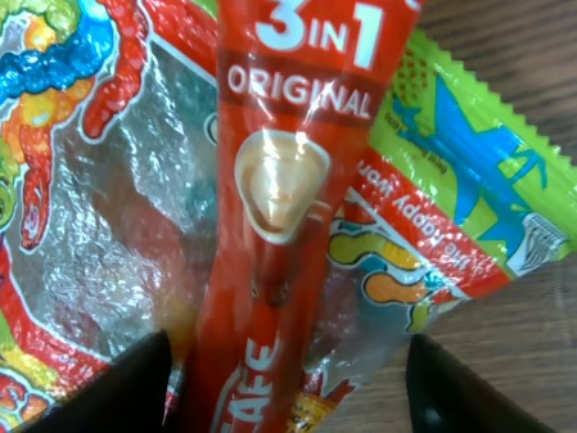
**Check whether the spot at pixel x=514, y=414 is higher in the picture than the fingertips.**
No.

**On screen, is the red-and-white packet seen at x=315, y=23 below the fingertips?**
No.

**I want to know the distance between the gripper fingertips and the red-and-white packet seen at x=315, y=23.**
That's about 70 millimeters.

